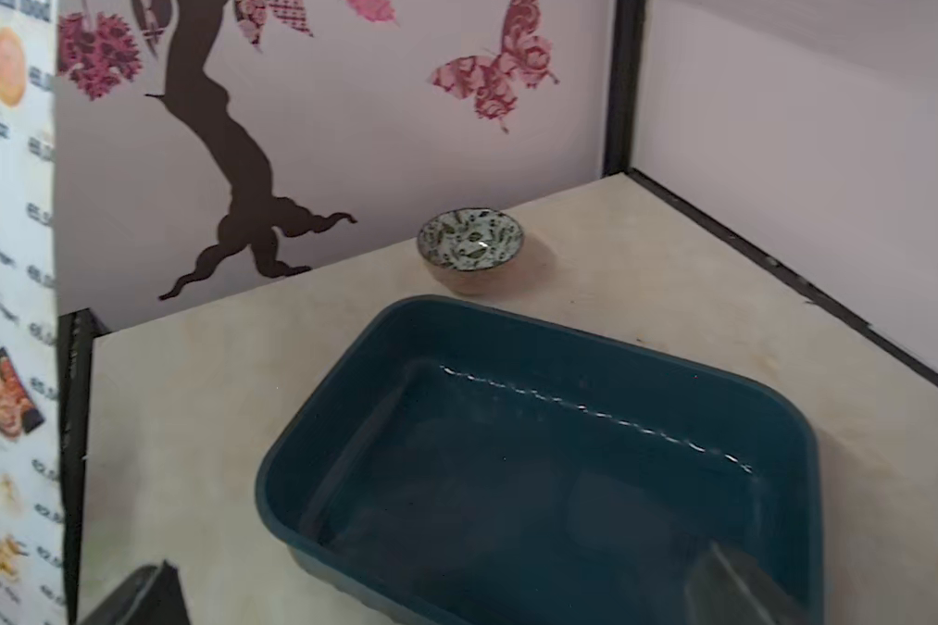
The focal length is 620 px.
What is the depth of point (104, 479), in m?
0.54
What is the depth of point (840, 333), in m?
0.61
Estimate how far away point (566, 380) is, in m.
0.54
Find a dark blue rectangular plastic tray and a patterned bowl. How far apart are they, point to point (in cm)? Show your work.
Dark blue rectangular plastic tray: pixel (506, 472), depth: about 50.0 cm
Patterned bowl: pixel (470, 241), depth: about 72.3 cm
Gap across the image: about 17.5 cm
Depth gap = 72.3 - 50.0 = 22.3 cm
Total distance = sqrt(gap across the image^2 + depth gap^2) = sqrt(17.5^2 + 22.3^2) = 28.3 cm
